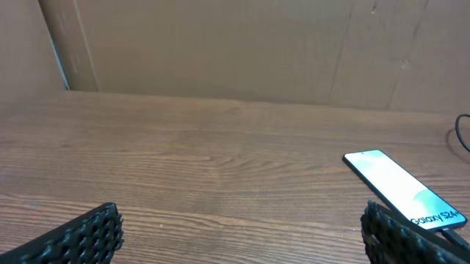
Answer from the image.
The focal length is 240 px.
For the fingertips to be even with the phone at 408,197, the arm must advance 180 mm.
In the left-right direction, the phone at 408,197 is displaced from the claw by 236 mm right.
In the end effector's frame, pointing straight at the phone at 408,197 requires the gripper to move down.
